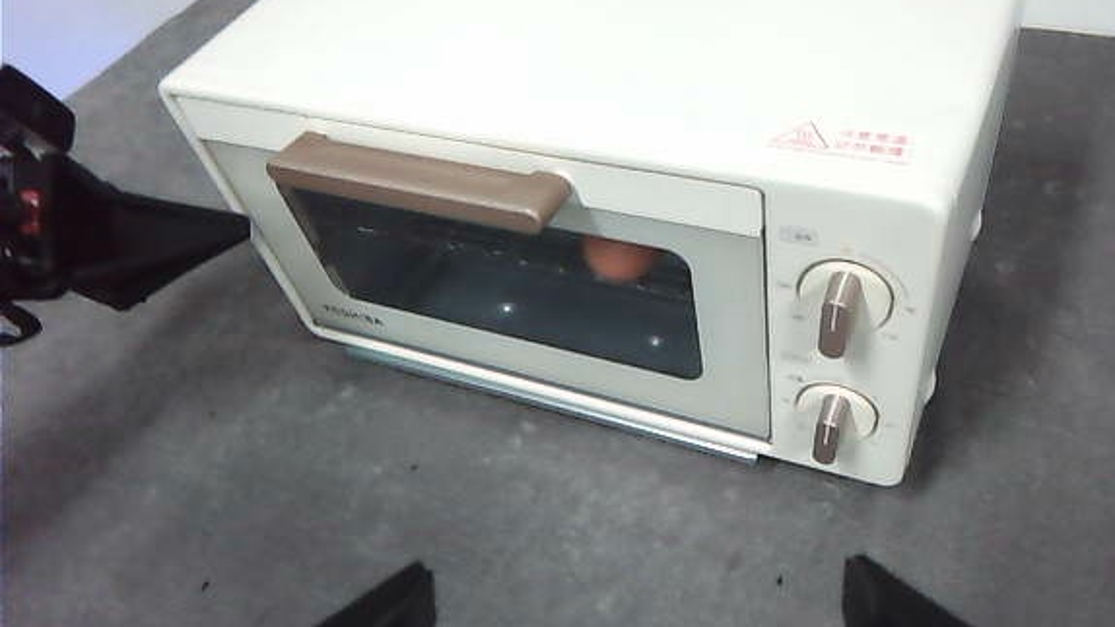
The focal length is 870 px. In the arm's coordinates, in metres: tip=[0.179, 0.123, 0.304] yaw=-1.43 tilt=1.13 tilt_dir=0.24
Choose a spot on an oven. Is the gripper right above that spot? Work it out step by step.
Oven: pixel (643, 33)
Going straight down, the gripper lands: below the picture
Offset right in the picture ≈ -0.012 m
Offset up in the picture ≈ 0.307 m
Picture right, in the arm's axes = (cos(yaw), sin(yaw)) = (cos(-1.43), sin(-1.43)) = (0.140, -0.990)
Picture up, in the arm's axes = (-sin(yaw), cos(yaw)) = (0.990, 0.140)
Move = offset right × picture right + offset up × picture up = -0.012 × (0.140, -0.990) + 0.307 × (0.990, 0.140) = (0.302, 0.055) m
New position = tip + move = (0.179, 0.123) + (0.302, 0.055) = (0.481, 0.178) m
Distance to move = √(0.302² + 0.055²) = 0.307 m
Lined up (within 0.02 m)? 0.307 ≥ 0.02, so no
